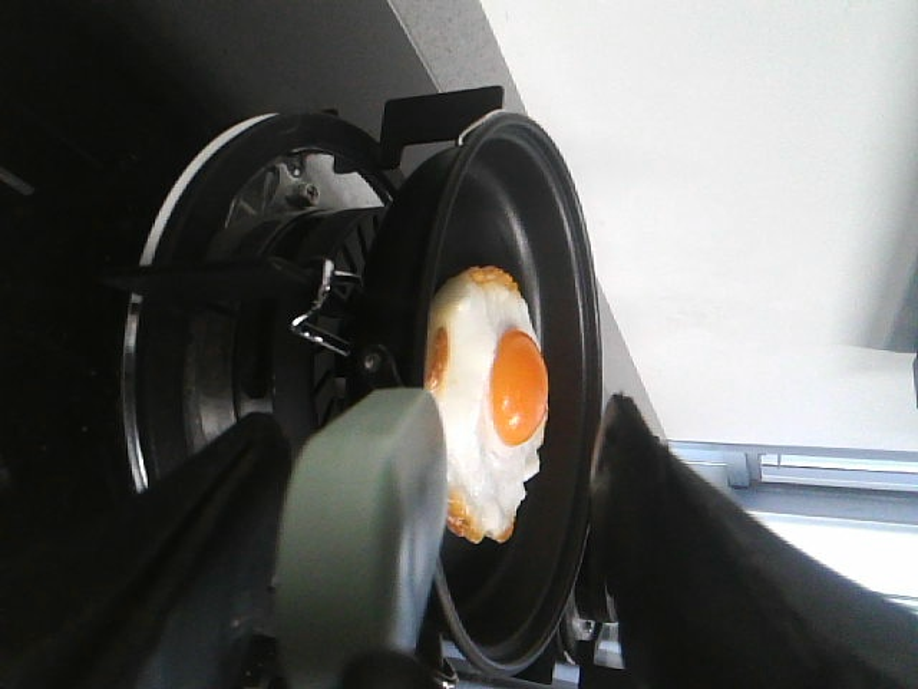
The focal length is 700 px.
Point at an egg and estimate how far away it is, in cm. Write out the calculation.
Location: (485, 373)
Endpoints: (486, 267), (486, 536)
Size in pixels = 536 - 267 = 269 px
Real size ≈ 9.0 cm
Depth = focal length * real size / size in pixels = 700 * 9.0 / 269 = 23.4 cm
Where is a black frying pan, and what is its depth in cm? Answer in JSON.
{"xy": [492, 201], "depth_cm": 24.8}
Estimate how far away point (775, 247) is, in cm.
62.1
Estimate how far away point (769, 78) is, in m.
0.447
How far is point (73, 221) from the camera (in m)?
0.175
